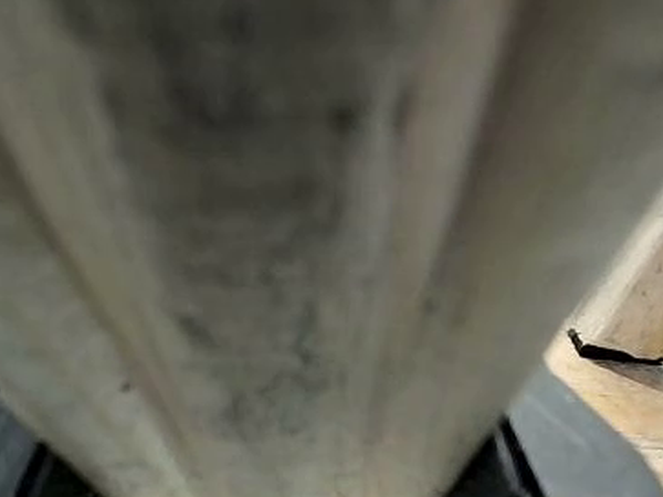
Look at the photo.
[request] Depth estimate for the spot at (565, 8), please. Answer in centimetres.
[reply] Approximately 3.8 centimetres.
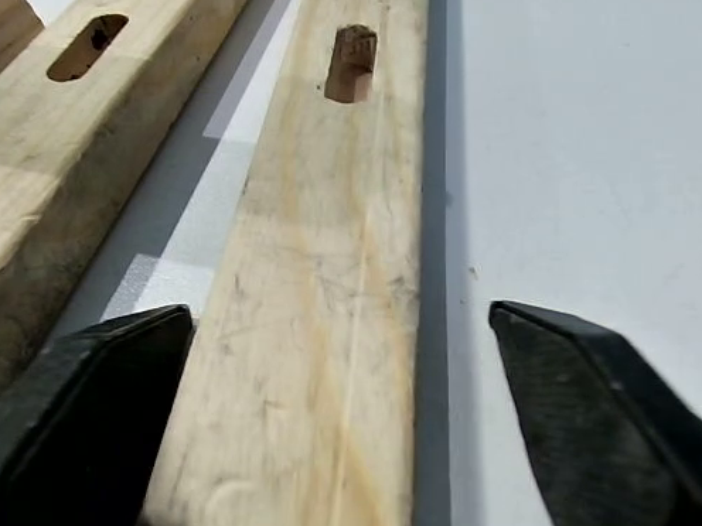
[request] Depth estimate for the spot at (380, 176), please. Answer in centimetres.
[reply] Approximately 9.4 centimetres.
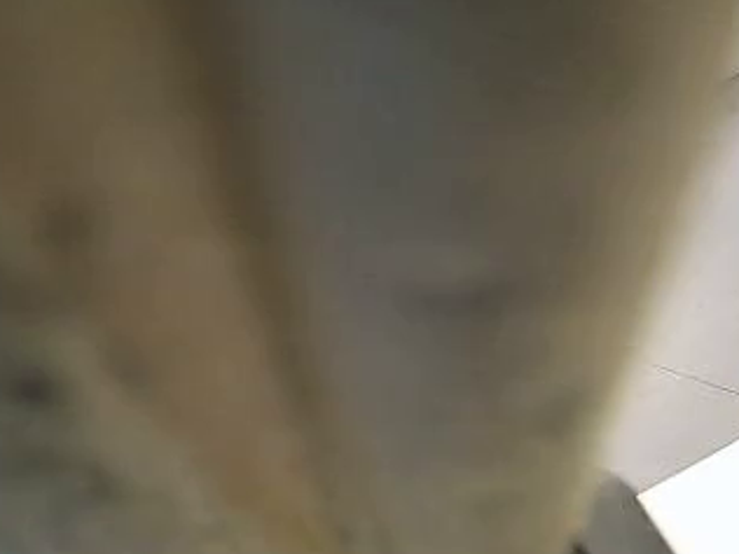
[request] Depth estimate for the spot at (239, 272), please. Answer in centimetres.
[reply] Approximately 3.8 centimetres.
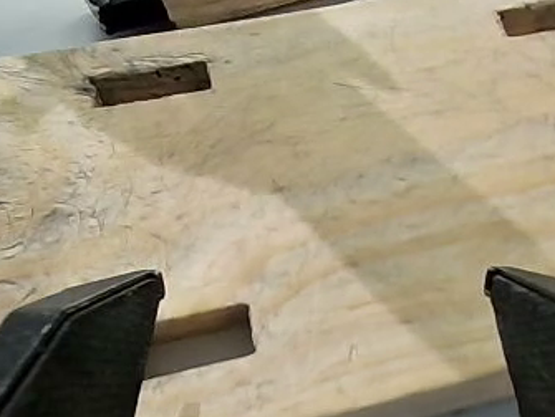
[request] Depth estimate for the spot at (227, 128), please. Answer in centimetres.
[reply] Approximately 15.8 centimetres.
